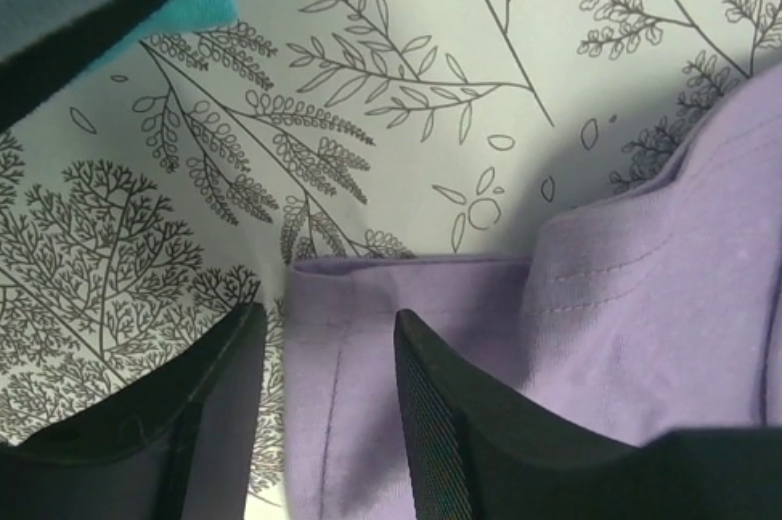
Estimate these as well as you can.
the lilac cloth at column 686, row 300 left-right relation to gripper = right
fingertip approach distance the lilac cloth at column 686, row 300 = 14 mm
